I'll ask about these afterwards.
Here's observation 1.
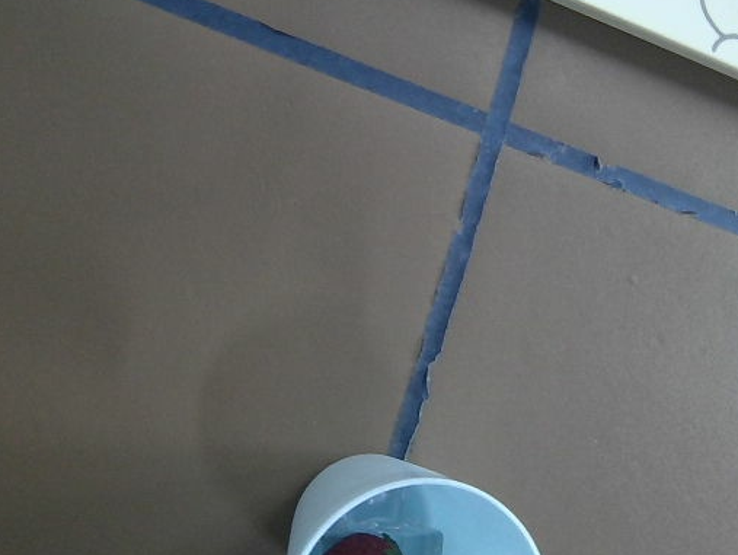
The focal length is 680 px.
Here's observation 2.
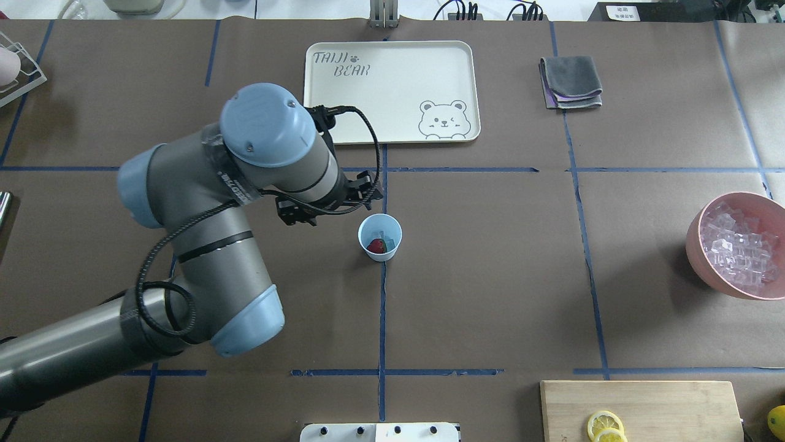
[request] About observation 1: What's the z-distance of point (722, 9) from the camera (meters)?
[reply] 0.306 m
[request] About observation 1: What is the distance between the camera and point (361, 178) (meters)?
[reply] 0.271 m
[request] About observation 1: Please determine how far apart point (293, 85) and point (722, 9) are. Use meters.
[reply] 0.201 m
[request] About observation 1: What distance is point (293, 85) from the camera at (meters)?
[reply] 0.268 m
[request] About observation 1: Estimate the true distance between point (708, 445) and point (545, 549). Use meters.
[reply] 0.089 m
